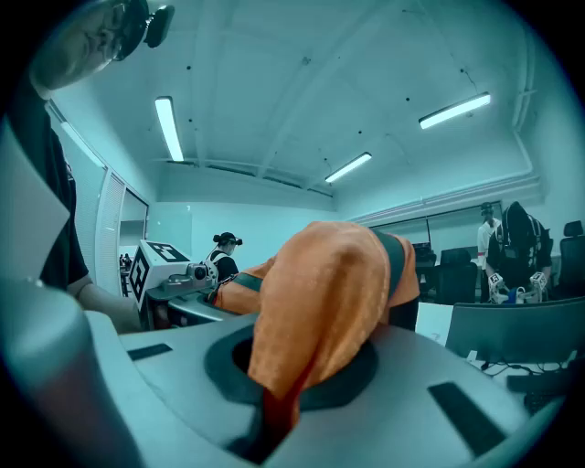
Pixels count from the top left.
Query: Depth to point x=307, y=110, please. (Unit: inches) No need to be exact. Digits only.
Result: 70
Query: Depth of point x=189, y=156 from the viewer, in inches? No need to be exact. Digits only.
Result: 98
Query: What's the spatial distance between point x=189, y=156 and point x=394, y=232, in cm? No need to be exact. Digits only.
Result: 544
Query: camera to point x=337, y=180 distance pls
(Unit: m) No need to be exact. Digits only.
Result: 3.86
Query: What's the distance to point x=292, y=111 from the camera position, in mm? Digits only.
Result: 1649
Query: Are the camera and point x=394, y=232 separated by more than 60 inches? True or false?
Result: true
